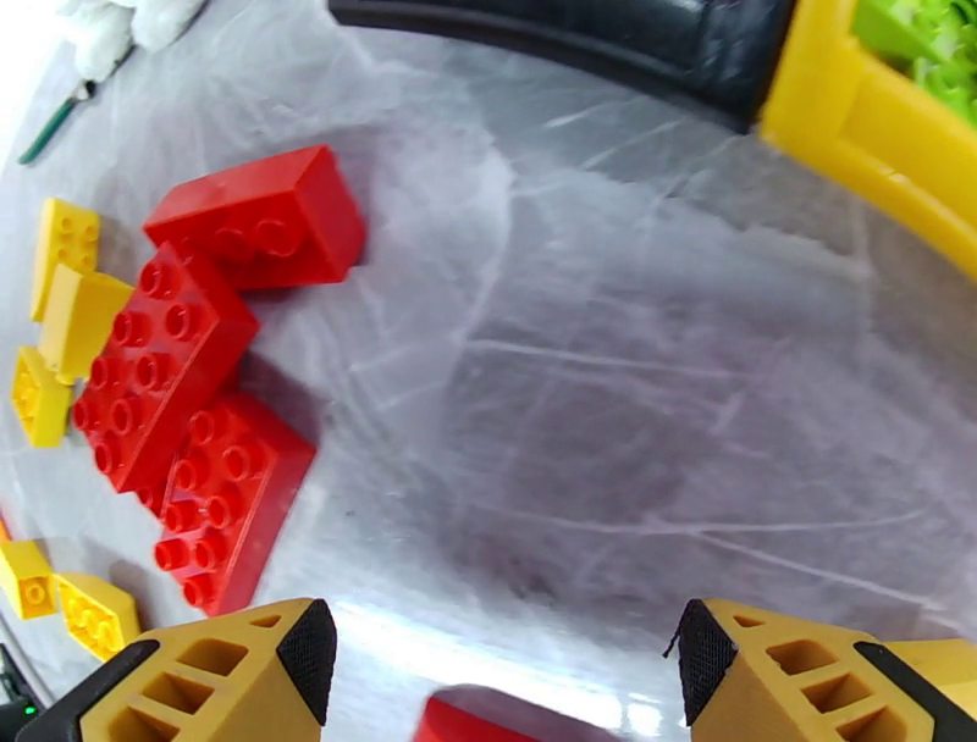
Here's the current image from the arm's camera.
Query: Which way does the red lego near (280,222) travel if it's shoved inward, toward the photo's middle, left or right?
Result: right
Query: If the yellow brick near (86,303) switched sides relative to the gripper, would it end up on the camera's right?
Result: yes
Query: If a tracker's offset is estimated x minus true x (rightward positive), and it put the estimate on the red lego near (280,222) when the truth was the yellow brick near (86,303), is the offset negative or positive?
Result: positive
